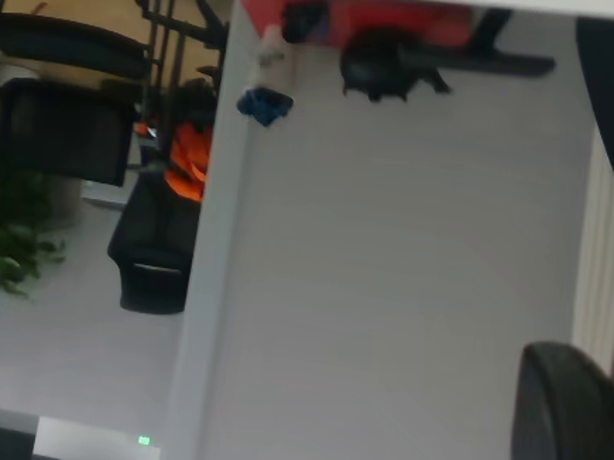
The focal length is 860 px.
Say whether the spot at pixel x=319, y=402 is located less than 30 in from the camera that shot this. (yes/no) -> No
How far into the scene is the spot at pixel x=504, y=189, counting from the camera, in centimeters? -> 131.4 cm
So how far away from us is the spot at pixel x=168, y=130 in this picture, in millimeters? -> 2897 mm
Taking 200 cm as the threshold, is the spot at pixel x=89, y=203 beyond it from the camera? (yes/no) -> Yes
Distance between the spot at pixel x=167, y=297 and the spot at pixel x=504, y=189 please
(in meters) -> 2.129 m
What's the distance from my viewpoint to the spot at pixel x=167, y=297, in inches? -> 128.0 in
